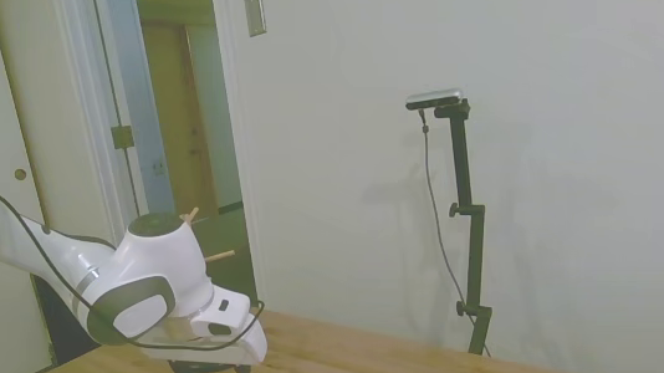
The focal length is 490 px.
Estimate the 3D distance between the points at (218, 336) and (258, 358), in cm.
7.1
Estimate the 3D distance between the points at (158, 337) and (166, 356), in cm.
3.9
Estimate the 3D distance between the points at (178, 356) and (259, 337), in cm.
14.0
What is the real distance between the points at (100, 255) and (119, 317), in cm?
10.8
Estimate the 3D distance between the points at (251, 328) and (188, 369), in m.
0.165
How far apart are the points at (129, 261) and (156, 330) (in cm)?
17.3
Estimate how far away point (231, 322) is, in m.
0.672
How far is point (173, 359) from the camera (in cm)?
77.7
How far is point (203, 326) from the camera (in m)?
0.673
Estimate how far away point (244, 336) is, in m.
0.686
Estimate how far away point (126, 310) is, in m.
0.579
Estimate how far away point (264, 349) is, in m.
0.724
